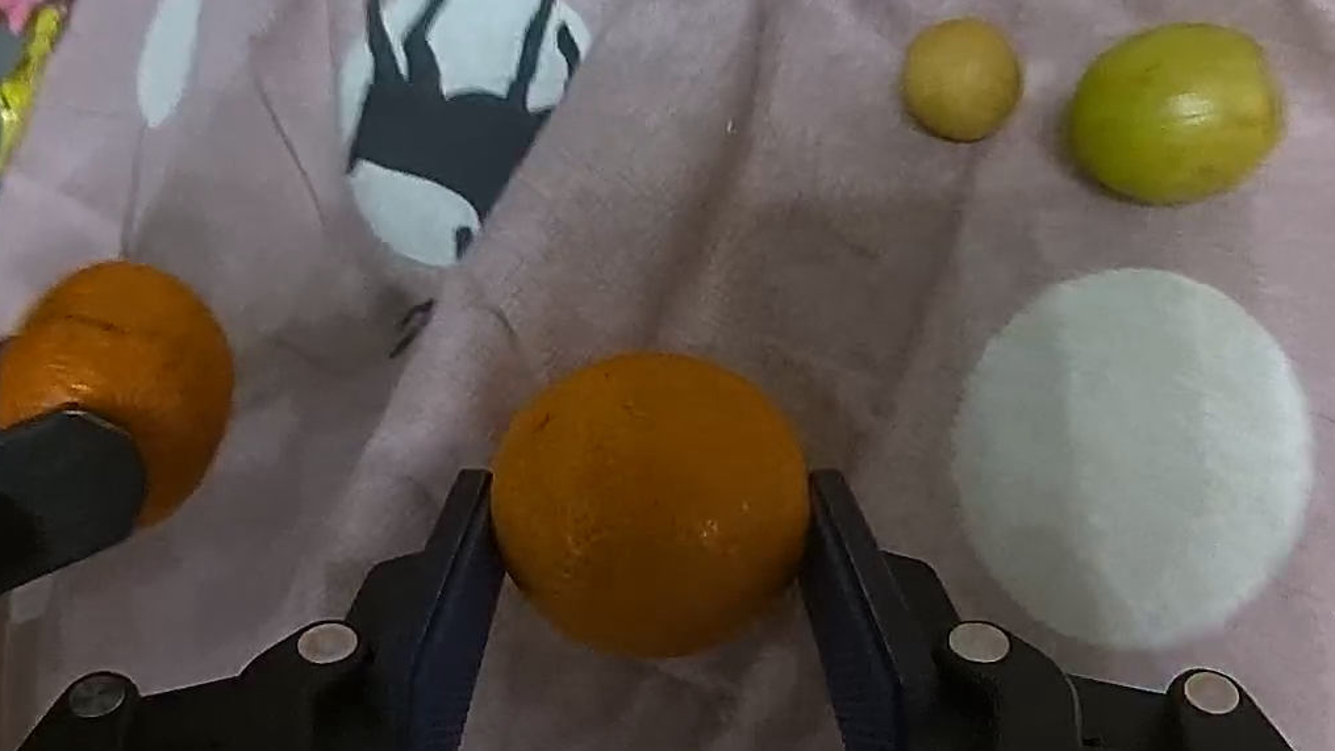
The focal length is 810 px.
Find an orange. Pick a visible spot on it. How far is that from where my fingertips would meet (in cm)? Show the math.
Where the fingertips would meet: pixel (660, 502), depth ≈ 12.9 cm
Orange: pixel (653, 485), depth ≈ 9.6 cm
Forward = object depth - fingertip depth = 9.6 - 12.9 = -3.3 cm
Right of the fingertips ≈ -0.1 cm
Down from the fingertips ≈ -1.2 cm
Distance = √(forward² + right² + down²) = √((-3.3)² + (-0.1)² + (-1.2)²) = 3.5 cm
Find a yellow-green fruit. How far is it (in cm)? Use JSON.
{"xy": [1179, 112], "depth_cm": 12.3}
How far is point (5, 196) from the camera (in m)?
0.273
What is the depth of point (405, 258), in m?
0.189
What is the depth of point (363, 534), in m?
0.125
